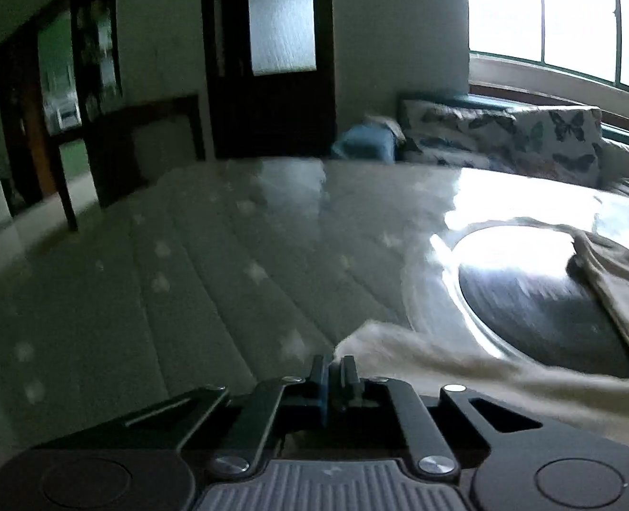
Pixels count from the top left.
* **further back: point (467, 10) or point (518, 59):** point (518, 59)
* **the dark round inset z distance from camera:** 0.25 m
